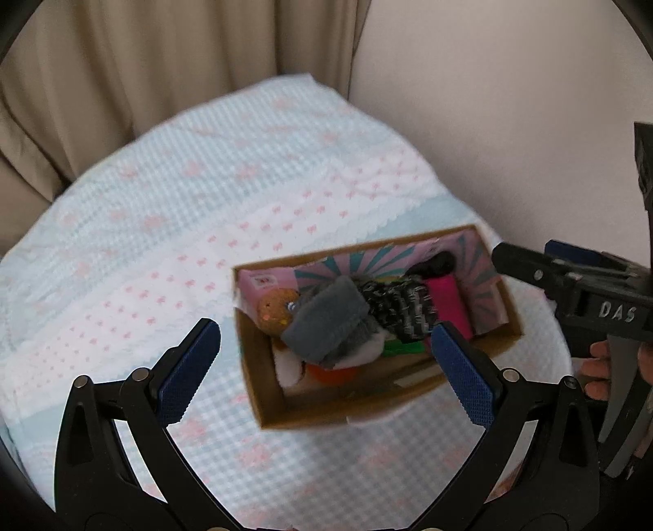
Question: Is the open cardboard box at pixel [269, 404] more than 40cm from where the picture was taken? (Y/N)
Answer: N

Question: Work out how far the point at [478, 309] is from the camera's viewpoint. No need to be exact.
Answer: About 32cm.

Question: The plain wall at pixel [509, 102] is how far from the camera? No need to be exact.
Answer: The depth is 35cm.

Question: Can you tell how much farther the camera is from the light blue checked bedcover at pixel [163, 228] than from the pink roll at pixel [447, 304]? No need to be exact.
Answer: Close to 7cm.

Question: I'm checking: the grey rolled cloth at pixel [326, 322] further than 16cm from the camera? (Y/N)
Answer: Y

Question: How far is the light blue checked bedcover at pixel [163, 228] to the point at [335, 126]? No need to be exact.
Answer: The distance is about 44cm.

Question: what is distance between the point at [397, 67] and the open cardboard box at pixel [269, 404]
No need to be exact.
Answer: The distance is about 82cm.

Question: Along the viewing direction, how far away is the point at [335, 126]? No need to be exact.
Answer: It's roughly 54cm from the lens.

